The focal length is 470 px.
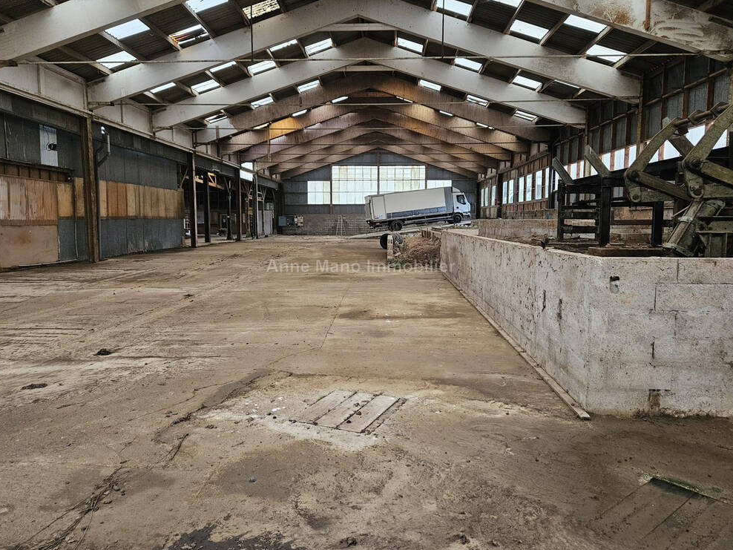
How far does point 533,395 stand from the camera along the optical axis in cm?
392

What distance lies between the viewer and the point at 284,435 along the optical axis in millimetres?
3168

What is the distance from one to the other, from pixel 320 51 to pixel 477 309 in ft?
51.1

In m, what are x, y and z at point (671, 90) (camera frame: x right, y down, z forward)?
(9.33, -5.65, 14.21)

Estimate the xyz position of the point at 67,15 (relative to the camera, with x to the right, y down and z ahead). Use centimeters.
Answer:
(-708, -616, 1085)

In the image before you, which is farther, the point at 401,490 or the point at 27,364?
the point at 27,364

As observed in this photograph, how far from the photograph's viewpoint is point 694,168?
3983 mm

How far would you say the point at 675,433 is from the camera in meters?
3.26

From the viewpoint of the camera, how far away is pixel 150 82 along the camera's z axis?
14928 mm

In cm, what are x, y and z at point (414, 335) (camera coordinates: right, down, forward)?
(60, 77, 590)

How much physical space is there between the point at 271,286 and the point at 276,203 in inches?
1303

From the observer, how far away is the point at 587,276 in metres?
3.50

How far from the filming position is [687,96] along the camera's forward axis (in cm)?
1353

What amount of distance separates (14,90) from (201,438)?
43.8ft

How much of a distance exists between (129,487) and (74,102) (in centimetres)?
1573

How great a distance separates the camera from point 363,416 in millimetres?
3473

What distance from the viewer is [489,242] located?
22.9 feet

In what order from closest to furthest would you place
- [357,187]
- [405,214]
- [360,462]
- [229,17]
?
[360,462] < [229,17] < [405,214] < [357,187]

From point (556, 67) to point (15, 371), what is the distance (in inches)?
643

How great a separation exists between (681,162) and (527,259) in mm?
1613

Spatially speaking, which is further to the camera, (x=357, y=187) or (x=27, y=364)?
(x=357, y=187)

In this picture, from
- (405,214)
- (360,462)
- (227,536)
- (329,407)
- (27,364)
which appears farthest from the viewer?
(405,214)

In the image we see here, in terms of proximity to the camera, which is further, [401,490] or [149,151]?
[149,151]
